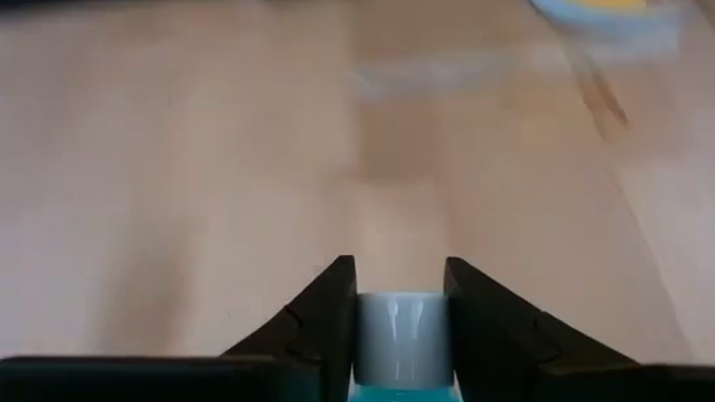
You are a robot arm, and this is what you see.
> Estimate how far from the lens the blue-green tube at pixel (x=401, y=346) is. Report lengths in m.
0.088
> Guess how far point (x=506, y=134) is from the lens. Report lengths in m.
0.236
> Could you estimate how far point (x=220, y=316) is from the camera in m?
0.203
